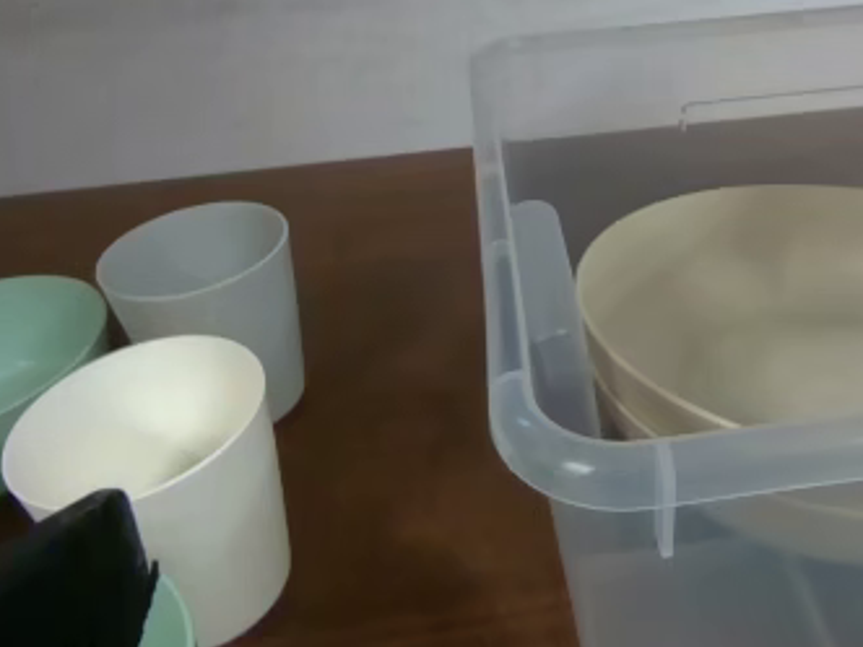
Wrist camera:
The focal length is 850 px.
Prompt: Should the gripper head left in the camera's view if it wants to get sideways closer to the cup?
Response: Yes

Prompt: Seen from the wrist camera, if the arm fetches the cup and brings it back to the gripper's starting point, is the trip out a move to the left?
Response: Yes

Prompt: Facing the same way as the lens, would the container located at (861, 97) be off to your left or right?
Response: Right

